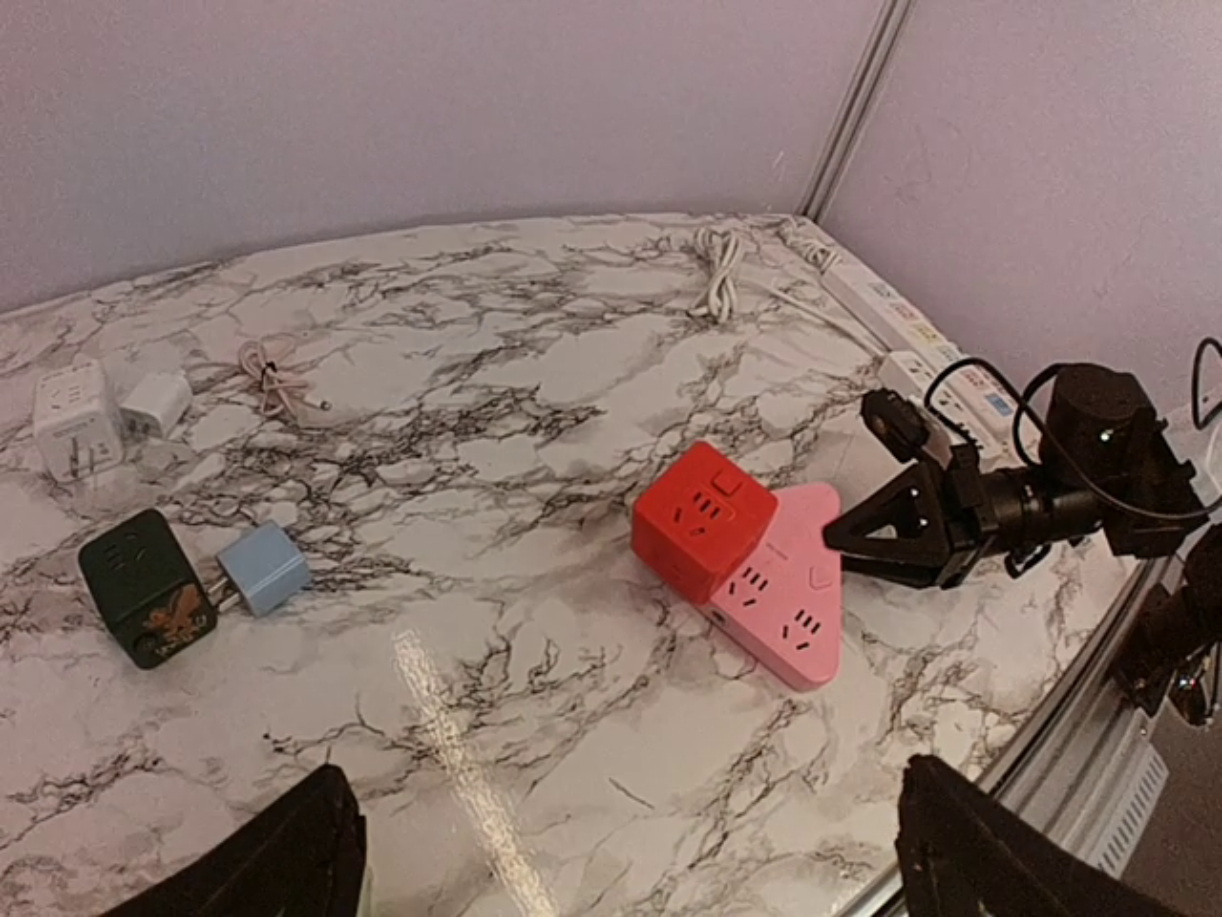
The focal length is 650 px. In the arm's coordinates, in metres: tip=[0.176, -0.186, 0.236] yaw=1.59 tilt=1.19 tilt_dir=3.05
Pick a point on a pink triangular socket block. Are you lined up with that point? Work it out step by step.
Pink triangular socket block: at (778, 602)
Going straight down, the gripper lands at: (506, 905)
Offset right in the picture ≈ 0.145 m
Offset up in the picture ≈ 0.173 m
Picture right, in the arm's axes = (cos(yaw), sin(yaw)) = (cos(1.59), sin(1.59)) = (-0.019, 1.000)
Picture up, in the arm's axes = (-sin(yaw), cos(yaw)) = (-1.000, -0.019)
Move = offset right × picture right + offset up × picture up = 0.145 × (-0.019, 1.000) + 0.173 × (-1.000, -0.019) = (-0.176, 0.142) m
New position = tip + move = (0.176, -0.186) + (-0.176, 0.142) = (0.000, -0.044) m
Length of the move = √((-0.176)² + 0.142²) = 0.226 m
Lined up (within 0.02 m)? 0.226 ≥ 0.02, so no
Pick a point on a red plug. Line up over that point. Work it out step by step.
Red plug: at (701, 516)
Going straight down, the gripper lands at: (506, 905)
Offset right in the picture ≈ 0.080 m
Offset up in the picture ≈ 0.188 m
Picture right, in the arm's axes = (cos(yaw), sin(yaw)) = (cos(1.59), sin(1.59)) = (-0.019, 1.000)
Picture up, in the arm's axes = (-sin(yaw), cos(yaw)) = (-1.000, -0.019)
Move = offset right × picture right + offset up × picture up = 0.080 × (-0.019, 1.000) + 0.188 × (-1.000, -0.019) = (-0.190, 0.076) m
New position = tip + move = (0.176, -0.186) + (-0.190, 0.076) = (-0.014, -0.110) m
Length of the move = √((-0.190)² + 0.076²) = 0.205 m
Already lined up (within 0.02 m)? 0.205 ≥ 0.02, so no
